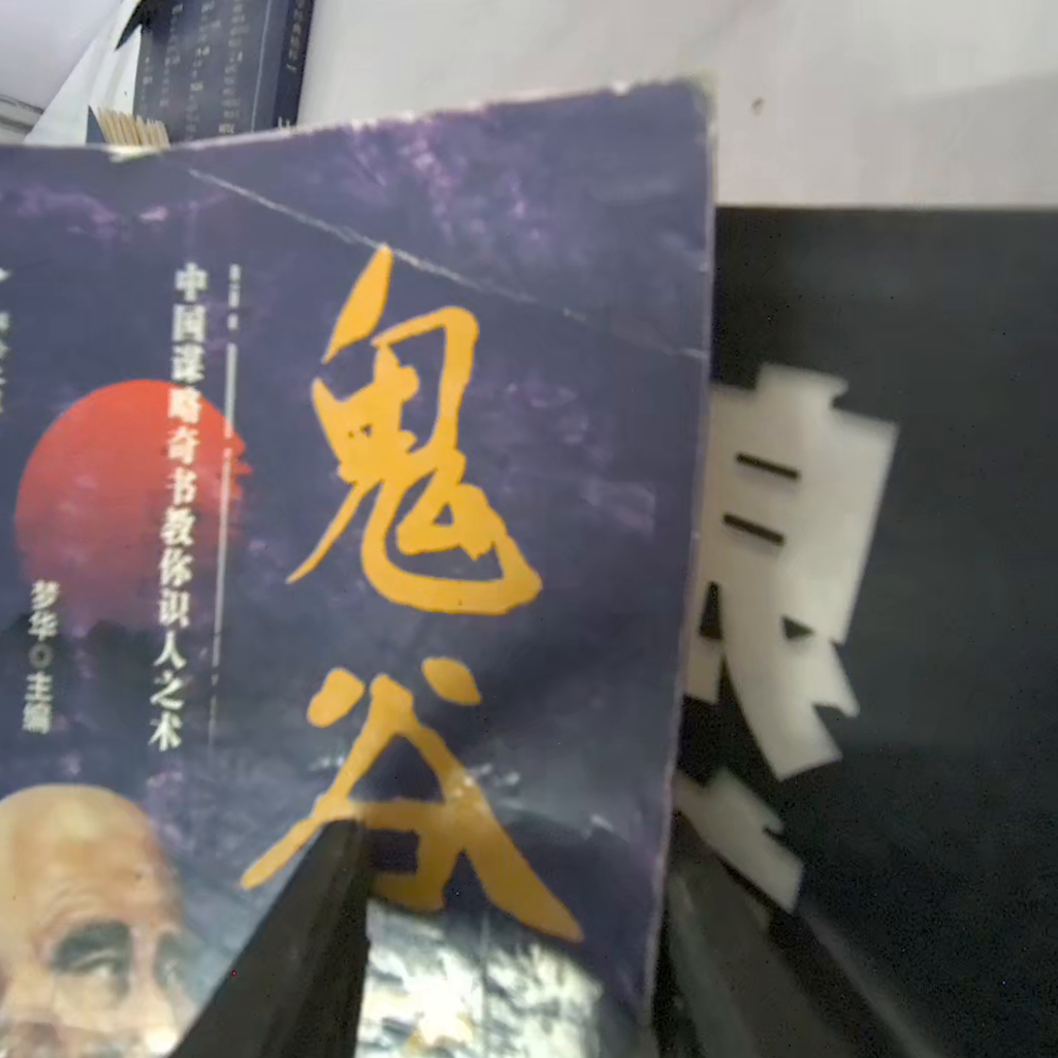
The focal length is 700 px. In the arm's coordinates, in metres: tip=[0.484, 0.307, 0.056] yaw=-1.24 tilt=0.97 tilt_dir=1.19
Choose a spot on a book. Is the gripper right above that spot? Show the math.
Book: pixel (220, 501)
Spot straight below the gripper: (494, 852)
Offset right in the image ~ -0.022 m
Offset up in the image ~ 0.044 m
Image right, in the arm's axes = (cos(yaw), sin(yaw)) = (cos(-1.24), sin(-1.24)) = (0.325, -0.946)
Image up, in the arm's axes = (-sin(yaw), cos(yaw)) = (0.946, 0.325)
Move = offset right * image right + offset up * image up = -0.022 * (0.325, -0.946) + 0.044 * (0.946, 0.325) = (0.034, 0.035) m
Goal = tip + move = (0.484, 0.307) + (0.034, 0.035) = (0.518, 0.342) m
Length of the move = sqrt(0.034**2 + 0.035**2) = 0.049 m
Lined up (within 0.02 m)? 0.049 >= 0.02, so no
